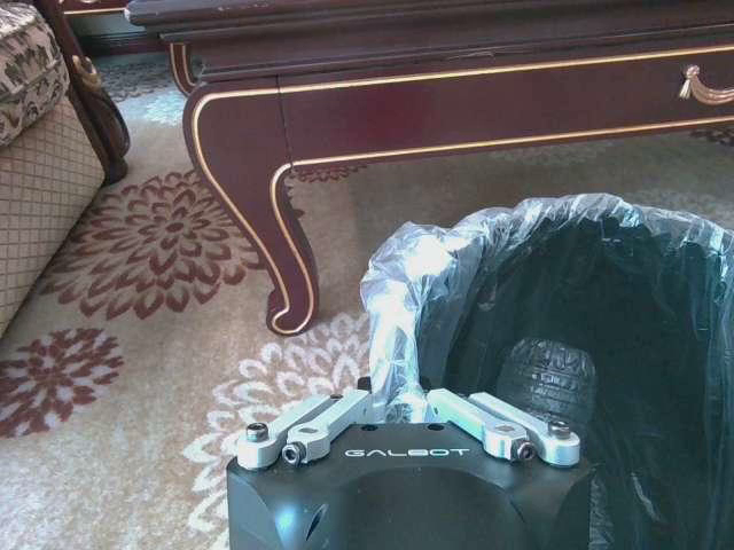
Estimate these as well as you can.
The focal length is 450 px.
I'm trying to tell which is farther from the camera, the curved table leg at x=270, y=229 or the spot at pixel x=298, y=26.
The curved table leg at x=270, y=229.
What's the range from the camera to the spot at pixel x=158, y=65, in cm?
210.6 centimeters.
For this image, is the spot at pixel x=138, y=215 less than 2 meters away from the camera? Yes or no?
Yes.
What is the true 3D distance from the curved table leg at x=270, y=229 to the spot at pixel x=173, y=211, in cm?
59.6 centimeters.
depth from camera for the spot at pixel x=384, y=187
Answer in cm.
115.5 centimeters.
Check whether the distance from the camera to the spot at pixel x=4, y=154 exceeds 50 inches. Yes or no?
No.
